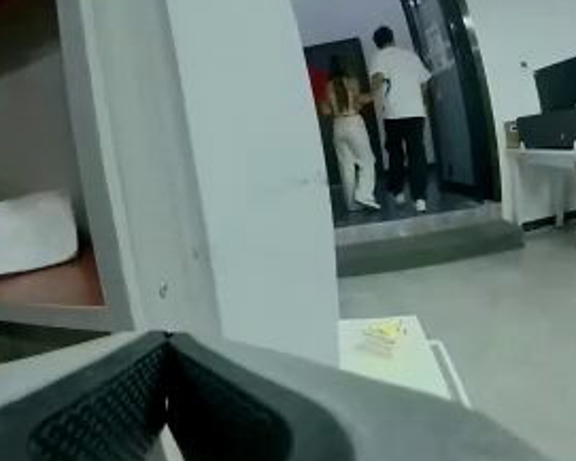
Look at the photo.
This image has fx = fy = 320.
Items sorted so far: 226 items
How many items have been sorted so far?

226 items

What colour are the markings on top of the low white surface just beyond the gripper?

Yellow

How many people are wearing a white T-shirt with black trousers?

One

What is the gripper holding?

Nothing

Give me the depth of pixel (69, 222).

approx. 0.185 m

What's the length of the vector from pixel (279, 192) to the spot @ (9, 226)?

approx. 0.187 m

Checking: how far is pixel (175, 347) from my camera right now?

approx. 0.096 m

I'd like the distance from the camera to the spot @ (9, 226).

approx. 0.151 m

